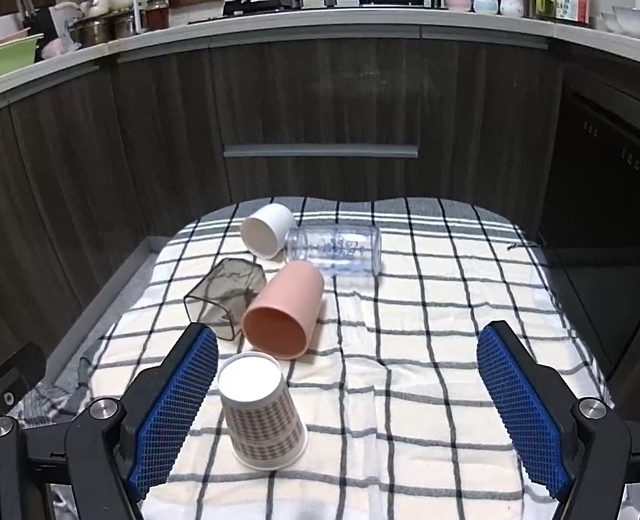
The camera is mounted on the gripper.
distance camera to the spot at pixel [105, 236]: 117.7 cm
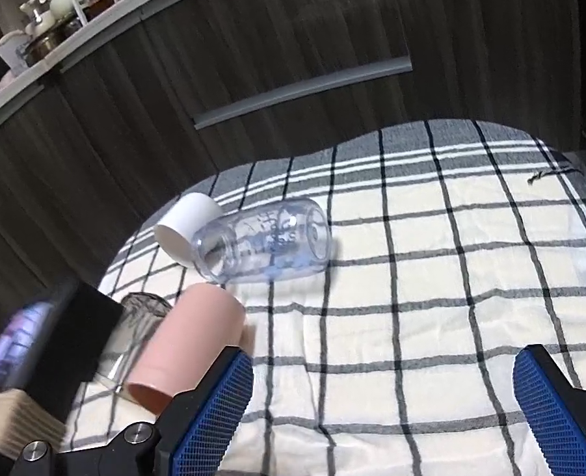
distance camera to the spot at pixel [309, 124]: 99.4 cm
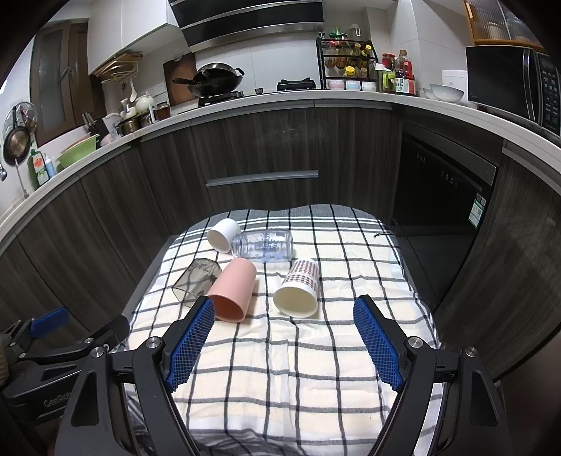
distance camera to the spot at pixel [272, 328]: 33.4 cm
